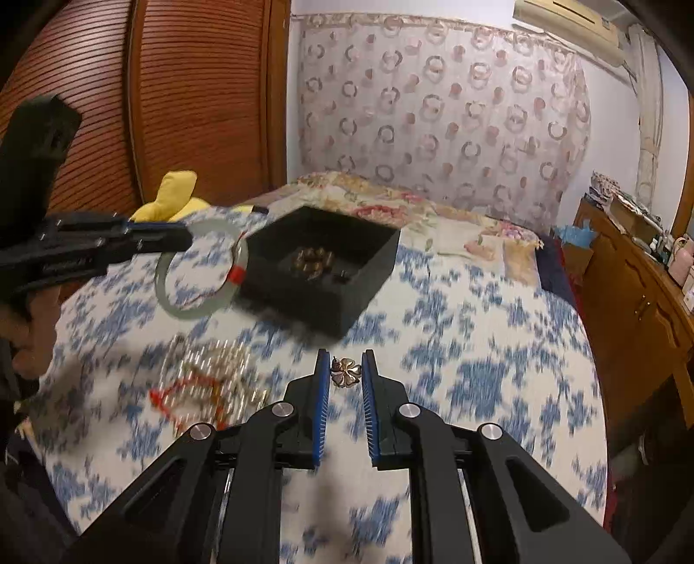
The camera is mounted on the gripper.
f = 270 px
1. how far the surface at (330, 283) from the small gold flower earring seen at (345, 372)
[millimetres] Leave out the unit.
172
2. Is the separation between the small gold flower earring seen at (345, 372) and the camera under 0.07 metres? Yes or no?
no
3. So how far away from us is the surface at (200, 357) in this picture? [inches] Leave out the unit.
7.6
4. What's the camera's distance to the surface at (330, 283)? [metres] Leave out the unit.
0.290
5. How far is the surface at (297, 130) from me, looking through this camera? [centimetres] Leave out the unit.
201.4
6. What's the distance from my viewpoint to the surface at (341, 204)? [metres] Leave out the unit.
1.204
